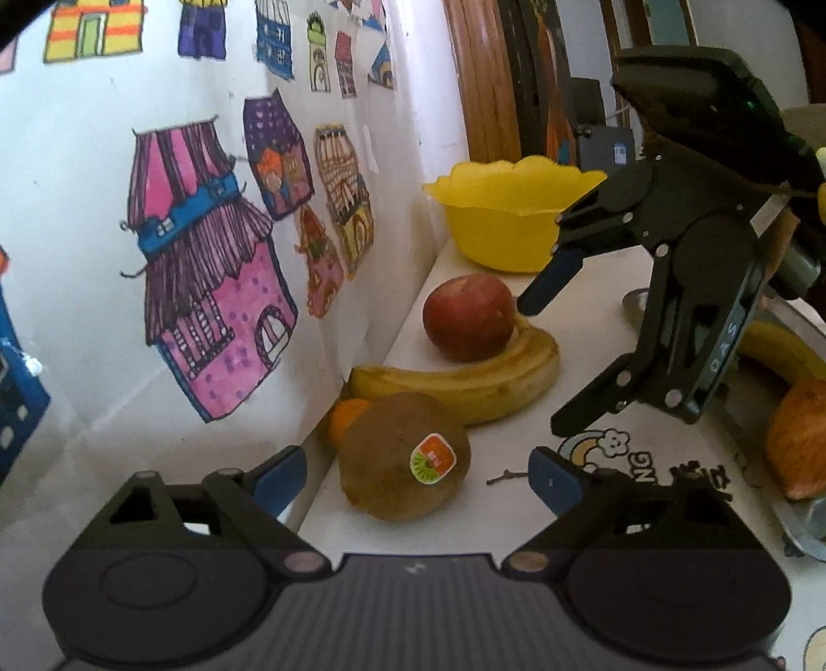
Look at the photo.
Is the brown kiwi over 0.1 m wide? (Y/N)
N.
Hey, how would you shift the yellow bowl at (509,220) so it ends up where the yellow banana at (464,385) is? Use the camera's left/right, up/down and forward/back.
Left 0.064 m, down 0.152 m, back 0.140 m.
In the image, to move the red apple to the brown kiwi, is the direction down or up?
Down.
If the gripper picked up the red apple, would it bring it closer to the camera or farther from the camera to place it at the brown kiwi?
Closer.
